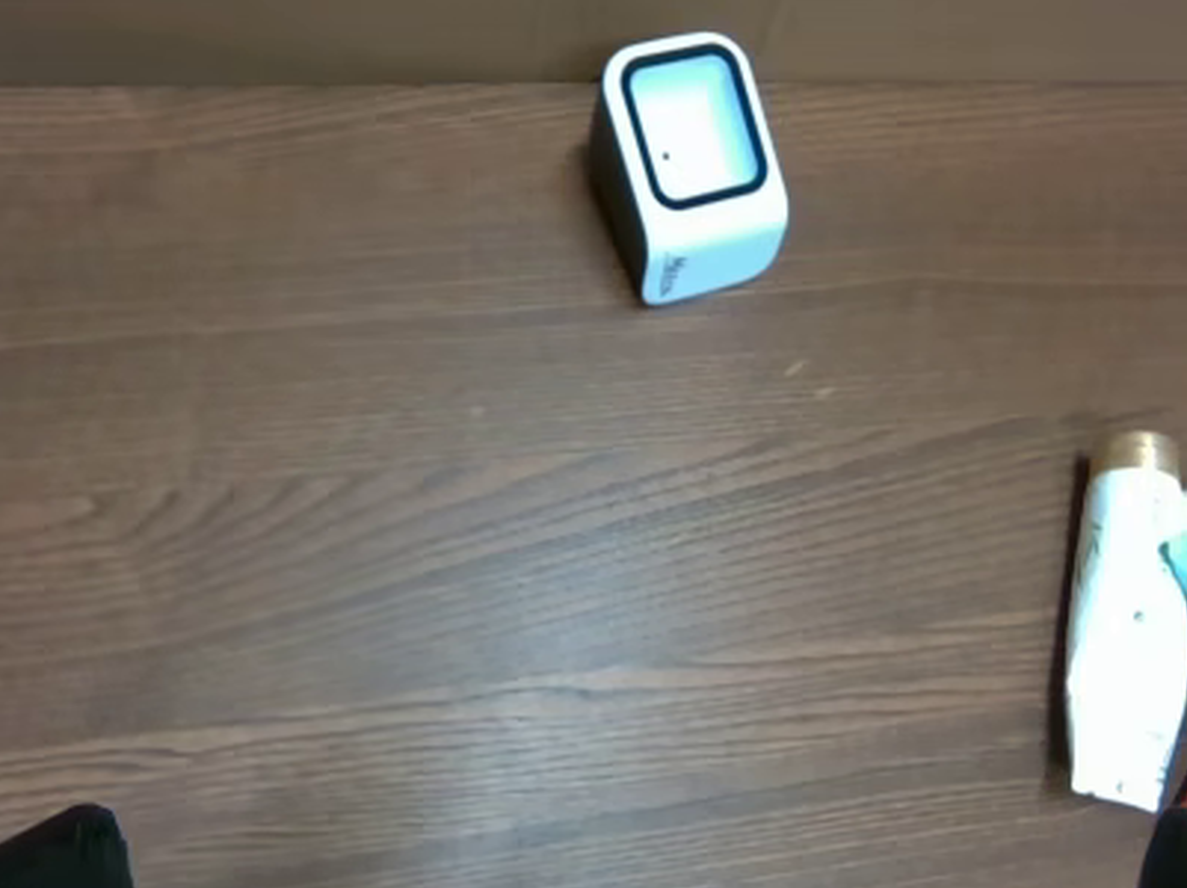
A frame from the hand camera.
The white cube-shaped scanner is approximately 10cm in width.
